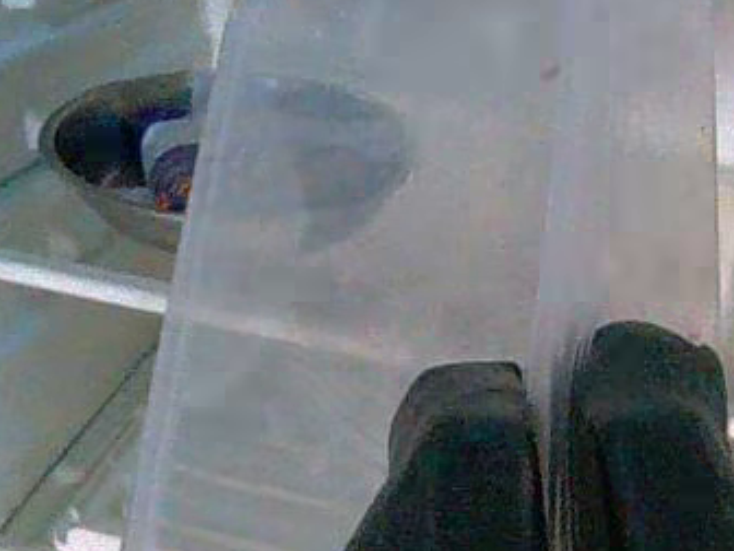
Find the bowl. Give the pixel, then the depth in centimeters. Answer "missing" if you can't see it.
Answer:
[132, 141], 40.6cm
